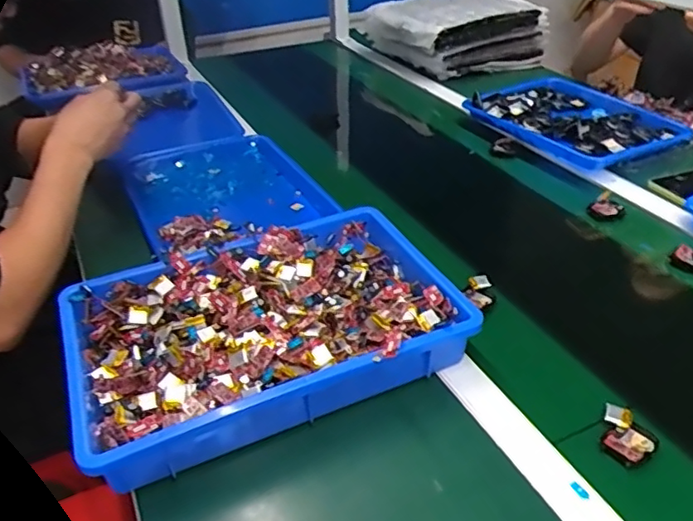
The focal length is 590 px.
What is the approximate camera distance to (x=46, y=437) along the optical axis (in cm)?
88.5

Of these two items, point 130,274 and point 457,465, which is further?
point 130,274

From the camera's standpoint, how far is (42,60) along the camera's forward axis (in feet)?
4.543

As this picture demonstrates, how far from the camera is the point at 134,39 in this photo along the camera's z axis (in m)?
1.575

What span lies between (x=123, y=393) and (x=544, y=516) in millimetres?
368

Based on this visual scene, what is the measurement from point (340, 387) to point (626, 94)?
2.747ft

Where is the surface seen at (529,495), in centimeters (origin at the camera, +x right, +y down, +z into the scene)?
(14.1, 18.2, 45.7)

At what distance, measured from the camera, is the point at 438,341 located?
0.539 metres

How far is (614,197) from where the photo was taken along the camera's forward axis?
81.9cm

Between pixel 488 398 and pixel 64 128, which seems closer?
pixel 488 398

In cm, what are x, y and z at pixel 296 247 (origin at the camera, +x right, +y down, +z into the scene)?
(-5.7, -1.5, 66.7)

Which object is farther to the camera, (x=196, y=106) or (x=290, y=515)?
(x=196, y=106)

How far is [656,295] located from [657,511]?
94.5 centimetres

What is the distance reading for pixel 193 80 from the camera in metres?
1.228

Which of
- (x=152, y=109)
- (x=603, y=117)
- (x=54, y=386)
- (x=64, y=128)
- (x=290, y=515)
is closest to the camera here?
(x=290, y=515)

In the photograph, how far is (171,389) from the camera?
0.533 metres

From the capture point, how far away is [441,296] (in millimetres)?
589

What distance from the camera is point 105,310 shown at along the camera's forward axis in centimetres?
61.4

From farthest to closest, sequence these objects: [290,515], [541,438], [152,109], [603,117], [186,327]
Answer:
1. [152,109]
2. [603,117]
3. [186,327]
4. [541,438]
5. [290,515]

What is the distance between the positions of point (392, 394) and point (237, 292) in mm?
196

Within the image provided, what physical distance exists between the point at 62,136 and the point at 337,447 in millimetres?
477

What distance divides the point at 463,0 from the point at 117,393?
1.101 metres

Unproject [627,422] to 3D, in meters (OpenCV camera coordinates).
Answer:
(0.248, 0.143, 0.521)
